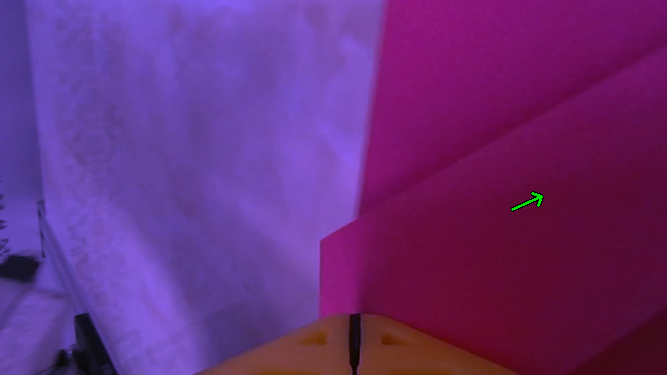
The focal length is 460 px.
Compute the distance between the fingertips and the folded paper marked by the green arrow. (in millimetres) I estimate 49 millimetres.
